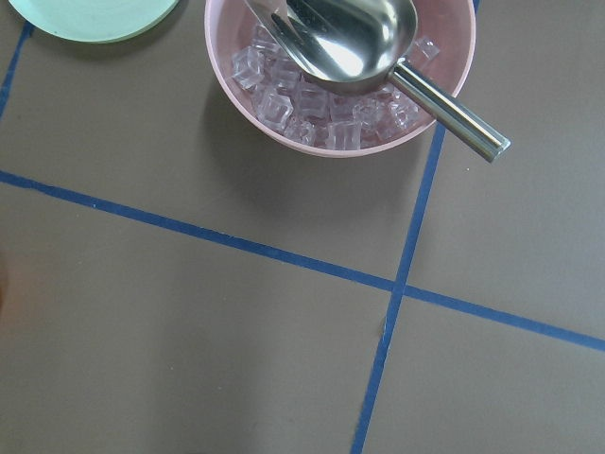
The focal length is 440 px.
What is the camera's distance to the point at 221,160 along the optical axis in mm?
406

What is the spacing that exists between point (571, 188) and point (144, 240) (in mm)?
403

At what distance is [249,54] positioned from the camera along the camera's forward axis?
359 mm

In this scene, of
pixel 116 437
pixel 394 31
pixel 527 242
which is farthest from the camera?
pixel 527 242

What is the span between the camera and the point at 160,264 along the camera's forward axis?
0.396 meters

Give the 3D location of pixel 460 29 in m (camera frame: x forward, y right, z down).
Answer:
(0.350, 0.126, -0.157)

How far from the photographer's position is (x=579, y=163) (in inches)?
16.44

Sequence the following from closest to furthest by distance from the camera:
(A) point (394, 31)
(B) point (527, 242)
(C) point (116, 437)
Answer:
(A) point (394, 31) < (C) point (116, 437) < (B) point (527, 242)

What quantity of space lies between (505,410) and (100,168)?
0.430 m

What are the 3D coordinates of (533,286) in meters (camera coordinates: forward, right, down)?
(0.406, 0.214, 0.056)

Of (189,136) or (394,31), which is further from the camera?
(189,136)

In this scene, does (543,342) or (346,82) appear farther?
(543,342)

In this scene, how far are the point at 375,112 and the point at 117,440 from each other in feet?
1.179

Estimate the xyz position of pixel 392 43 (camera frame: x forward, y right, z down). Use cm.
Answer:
(30.9, 6.3, -12.9)

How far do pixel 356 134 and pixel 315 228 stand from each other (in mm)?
96

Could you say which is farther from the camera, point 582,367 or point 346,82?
point 582,367

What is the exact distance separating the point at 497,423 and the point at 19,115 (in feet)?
1.708

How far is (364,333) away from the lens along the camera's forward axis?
0.397 m

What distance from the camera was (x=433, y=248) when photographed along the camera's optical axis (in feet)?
1.332

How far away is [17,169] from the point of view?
1.309ft

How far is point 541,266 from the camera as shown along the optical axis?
1.339 feet

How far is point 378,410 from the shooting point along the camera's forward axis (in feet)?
1.286

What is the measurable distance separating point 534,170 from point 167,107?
1.153 feet
